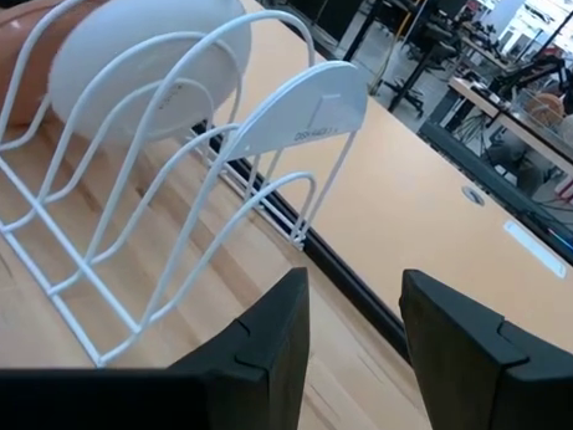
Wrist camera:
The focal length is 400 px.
Point (158, 313) lies at roughly 34.1 cm from the camera.
Along the camera's viewing axis, point (256, 147) is 24.8 cm out.
The camera is separated from point (27, 179) by 38.7 cm.
When point (113, 291) and point (394, 346) are compared by camera distance, the farther is point (394, 346).
In camera coordinates, point (526, 68) has a depth of 242.4 cm.
